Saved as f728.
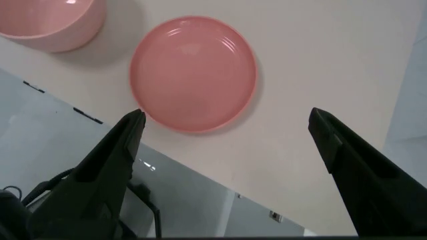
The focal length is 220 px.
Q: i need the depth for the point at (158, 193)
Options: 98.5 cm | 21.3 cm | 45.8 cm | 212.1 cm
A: 98.5 cm
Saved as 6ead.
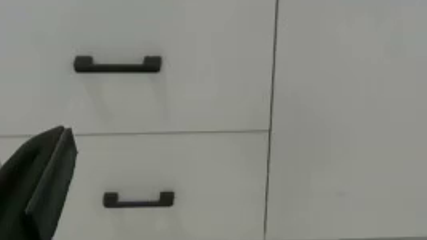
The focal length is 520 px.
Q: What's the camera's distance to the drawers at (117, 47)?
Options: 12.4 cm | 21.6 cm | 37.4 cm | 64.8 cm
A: 64.8 cm
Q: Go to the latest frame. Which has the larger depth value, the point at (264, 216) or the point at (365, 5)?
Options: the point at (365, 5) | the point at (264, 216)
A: the point at (264, 216)
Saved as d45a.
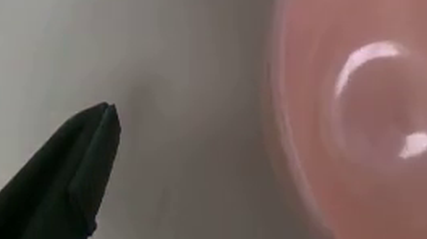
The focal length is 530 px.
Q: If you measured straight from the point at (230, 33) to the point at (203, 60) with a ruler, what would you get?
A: 1.5 cm.
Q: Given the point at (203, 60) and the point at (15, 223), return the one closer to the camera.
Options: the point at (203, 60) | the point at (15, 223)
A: the point at (15, 223)
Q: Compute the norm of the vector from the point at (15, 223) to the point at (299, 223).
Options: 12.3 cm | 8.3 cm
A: 12.3 cm
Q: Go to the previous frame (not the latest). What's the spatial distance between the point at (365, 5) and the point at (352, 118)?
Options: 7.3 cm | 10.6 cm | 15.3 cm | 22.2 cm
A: 15.3 cm
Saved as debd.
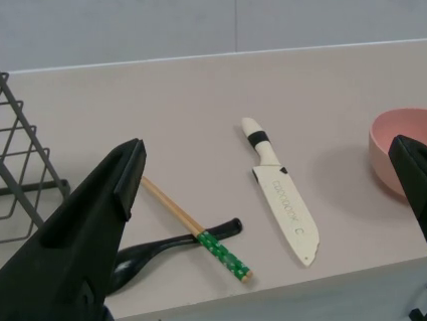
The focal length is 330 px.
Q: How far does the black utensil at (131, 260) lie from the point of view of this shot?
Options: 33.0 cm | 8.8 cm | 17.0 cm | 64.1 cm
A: 33.0 cm
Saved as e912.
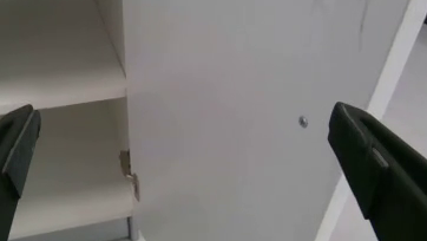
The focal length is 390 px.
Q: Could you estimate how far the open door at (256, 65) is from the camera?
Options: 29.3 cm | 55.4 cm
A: 29.3 cm
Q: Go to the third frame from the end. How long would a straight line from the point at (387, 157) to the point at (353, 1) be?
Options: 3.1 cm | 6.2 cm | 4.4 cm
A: 6.2 cm
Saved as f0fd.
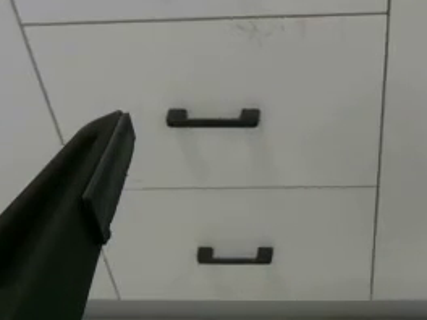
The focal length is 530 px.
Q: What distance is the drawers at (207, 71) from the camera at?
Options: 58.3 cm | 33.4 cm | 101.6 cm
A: 58.3 cm
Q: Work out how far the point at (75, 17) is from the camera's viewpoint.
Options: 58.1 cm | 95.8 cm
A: 58.1 cm
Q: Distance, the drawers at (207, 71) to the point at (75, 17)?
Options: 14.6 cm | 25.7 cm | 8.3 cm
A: 14.6 cm
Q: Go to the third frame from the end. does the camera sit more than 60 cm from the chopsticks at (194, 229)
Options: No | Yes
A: No
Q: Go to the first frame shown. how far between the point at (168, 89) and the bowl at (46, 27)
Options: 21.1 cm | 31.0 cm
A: 21.1 cm
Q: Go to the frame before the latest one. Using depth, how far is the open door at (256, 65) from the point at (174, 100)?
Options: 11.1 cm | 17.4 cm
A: 17.4 cm
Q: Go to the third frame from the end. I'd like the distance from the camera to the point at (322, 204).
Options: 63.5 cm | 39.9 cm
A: 39.9 cm
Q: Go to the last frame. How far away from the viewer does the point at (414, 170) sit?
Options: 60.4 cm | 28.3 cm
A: 60.4 cm
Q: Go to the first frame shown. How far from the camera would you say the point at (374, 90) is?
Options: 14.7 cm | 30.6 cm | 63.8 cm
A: 30.6 cm
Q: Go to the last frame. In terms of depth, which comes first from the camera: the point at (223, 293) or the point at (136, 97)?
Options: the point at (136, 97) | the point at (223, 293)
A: the point at (136, 97)
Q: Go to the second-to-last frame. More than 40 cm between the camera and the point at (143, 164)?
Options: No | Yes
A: Yes
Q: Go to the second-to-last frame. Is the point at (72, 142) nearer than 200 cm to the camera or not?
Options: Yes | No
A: Yes
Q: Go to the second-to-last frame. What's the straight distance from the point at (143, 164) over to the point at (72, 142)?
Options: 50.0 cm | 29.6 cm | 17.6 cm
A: 29.6 cm
